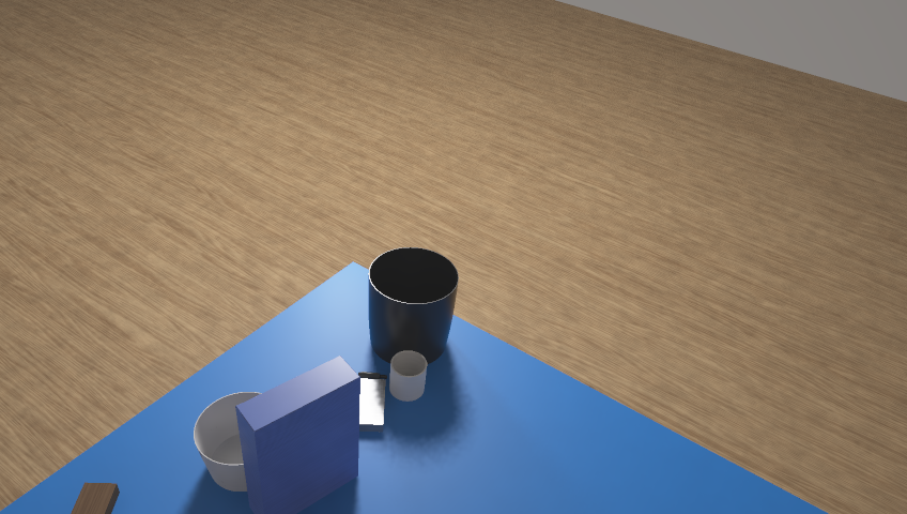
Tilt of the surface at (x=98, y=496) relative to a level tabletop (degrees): 0°
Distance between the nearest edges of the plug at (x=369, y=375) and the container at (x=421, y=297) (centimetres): 2.7 centimetres
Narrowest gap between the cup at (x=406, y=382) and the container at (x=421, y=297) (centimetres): 1.0 centimetres
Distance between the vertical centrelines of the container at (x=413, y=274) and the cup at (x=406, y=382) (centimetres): 9.9 centimetres
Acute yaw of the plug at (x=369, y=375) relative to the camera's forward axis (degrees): 88°
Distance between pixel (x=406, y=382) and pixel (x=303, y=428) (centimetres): 23.2 centimetres
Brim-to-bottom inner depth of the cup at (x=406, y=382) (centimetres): 4.5 centimetres
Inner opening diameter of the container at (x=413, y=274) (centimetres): 12.8 centimetres
